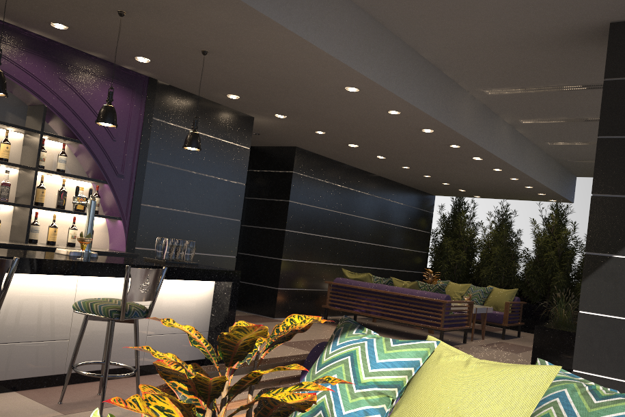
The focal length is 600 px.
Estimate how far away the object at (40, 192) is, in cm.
562.6
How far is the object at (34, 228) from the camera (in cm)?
563.1
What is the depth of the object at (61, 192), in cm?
580.8
